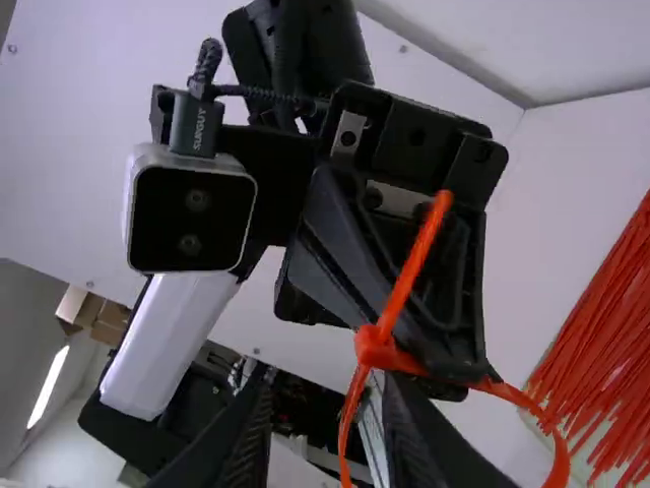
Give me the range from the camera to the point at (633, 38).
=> 53.1 cm
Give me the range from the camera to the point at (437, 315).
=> 11.4 cm
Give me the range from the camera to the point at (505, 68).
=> 78.0 cm
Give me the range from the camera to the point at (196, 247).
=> 14.6 cm
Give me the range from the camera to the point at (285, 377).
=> 186.6 cm
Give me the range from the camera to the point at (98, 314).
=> 290.9 cm
